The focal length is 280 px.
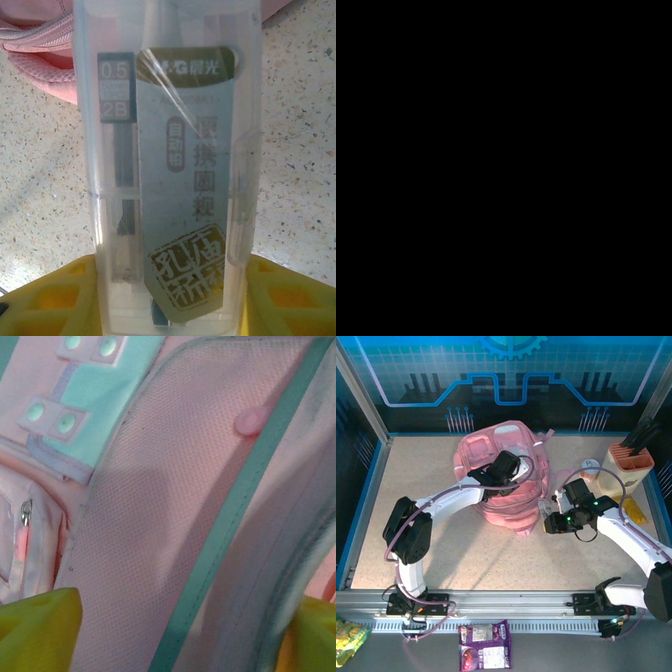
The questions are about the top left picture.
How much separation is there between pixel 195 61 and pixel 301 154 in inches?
5.18

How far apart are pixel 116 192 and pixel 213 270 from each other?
0.032 m

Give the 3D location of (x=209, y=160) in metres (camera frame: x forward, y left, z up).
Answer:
(0.064, -0.010, 0.002)

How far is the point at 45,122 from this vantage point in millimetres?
241

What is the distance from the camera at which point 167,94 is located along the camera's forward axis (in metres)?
0.062

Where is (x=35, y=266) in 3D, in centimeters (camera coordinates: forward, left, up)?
(26.7, 13.0, -9.8)

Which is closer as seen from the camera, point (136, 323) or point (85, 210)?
point (136, 323)

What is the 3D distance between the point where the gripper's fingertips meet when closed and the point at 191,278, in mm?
23

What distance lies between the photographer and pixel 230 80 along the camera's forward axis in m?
0.061

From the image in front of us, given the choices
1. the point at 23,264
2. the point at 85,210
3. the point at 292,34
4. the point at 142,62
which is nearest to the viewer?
the point at 142,62

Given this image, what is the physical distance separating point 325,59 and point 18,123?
250 millimetres

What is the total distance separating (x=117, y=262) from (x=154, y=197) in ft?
0.075

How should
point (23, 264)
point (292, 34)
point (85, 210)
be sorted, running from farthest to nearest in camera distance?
point (23, 264)
point (85, 210)
point (292, 34)

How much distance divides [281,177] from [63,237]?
19.2 cm

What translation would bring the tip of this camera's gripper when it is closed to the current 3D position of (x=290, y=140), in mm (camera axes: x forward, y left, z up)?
(76, -74, 53)

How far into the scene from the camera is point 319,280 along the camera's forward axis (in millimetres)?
171

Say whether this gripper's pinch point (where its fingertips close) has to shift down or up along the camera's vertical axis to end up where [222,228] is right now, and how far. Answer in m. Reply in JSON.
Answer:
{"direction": "up", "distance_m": 0.021}

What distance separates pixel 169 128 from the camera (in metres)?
0.064

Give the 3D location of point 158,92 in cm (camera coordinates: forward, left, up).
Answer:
(6.3, 0.2, 1.7)

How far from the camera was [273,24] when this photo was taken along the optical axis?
0.165 meters

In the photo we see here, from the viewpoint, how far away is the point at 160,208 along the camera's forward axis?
6.9 centimetres

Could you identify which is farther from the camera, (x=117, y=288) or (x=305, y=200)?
(x=305, y=200)

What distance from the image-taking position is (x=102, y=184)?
7.2cm

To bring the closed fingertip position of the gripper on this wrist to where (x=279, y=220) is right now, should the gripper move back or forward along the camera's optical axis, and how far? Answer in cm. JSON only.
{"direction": "forward", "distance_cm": 8.4}

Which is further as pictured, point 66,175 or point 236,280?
point 66,175

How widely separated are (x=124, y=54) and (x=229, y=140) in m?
0.032

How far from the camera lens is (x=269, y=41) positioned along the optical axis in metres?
0.167
